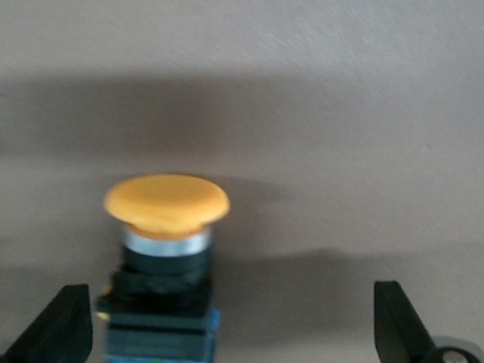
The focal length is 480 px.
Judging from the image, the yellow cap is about 4.2 centimeters long.
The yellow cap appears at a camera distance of 15.9 centimeters.
